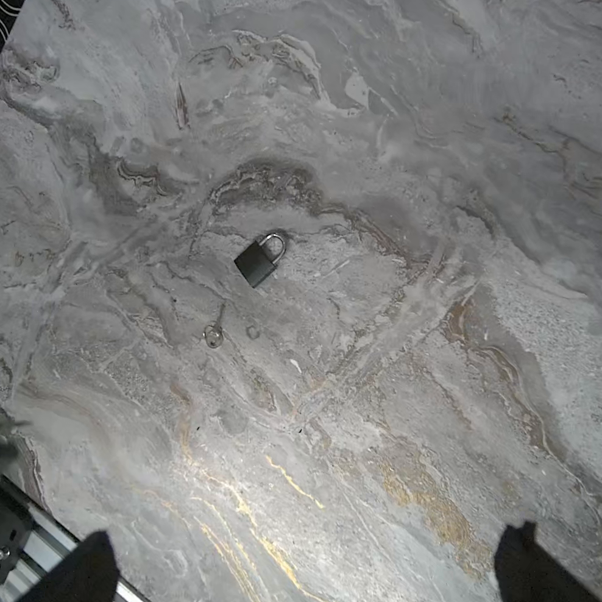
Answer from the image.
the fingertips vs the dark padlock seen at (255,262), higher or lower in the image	Lower
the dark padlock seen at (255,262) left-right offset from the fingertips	Left: 0.042 m
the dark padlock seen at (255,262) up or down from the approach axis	Down
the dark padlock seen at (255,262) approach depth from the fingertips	0.299 m
